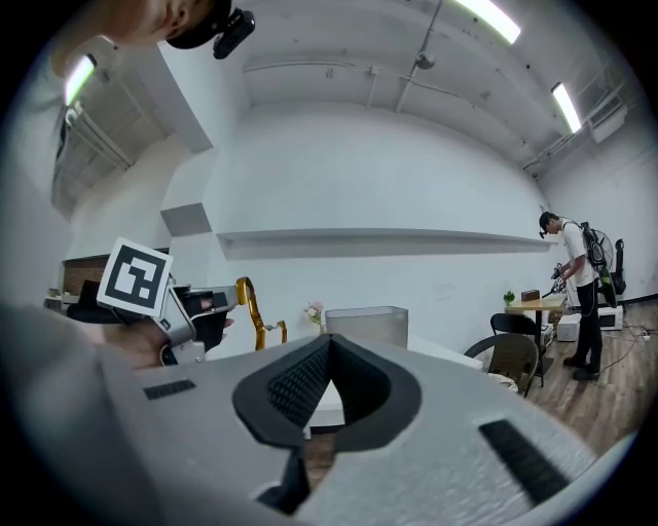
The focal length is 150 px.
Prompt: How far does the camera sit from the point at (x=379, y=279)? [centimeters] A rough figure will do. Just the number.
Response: 108

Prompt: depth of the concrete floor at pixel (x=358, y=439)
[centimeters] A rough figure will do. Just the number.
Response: No concrete floor visible

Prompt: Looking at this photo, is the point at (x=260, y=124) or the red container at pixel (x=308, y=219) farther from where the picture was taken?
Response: Not in view

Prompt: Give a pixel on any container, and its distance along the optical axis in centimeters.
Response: (x=367, y=321), 59 centimeters

